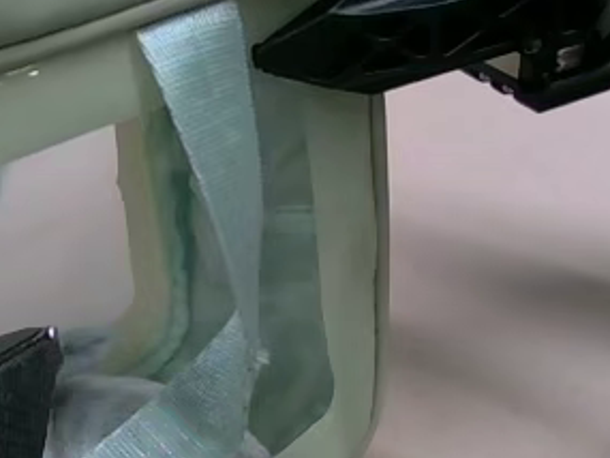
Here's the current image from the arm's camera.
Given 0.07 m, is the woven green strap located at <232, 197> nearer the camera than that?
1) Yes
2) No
2) No
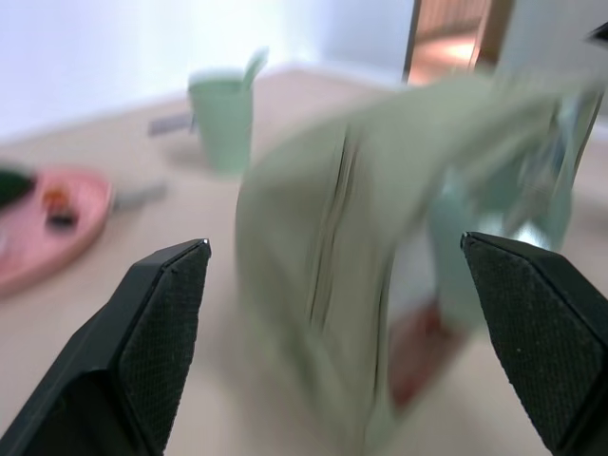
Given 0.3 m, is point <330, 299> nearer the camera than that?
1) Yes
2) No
1) Yes
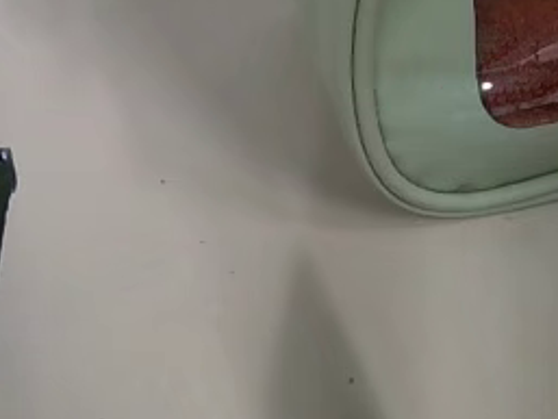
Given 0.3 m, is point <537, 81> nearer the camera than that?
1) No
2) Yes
2) Yes
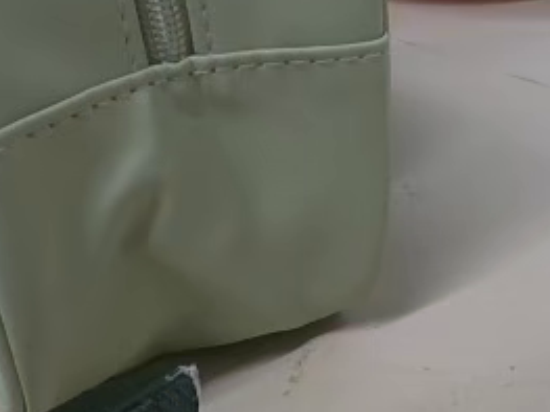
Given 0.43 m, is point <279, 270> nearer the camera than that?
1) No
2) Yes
2) Yes
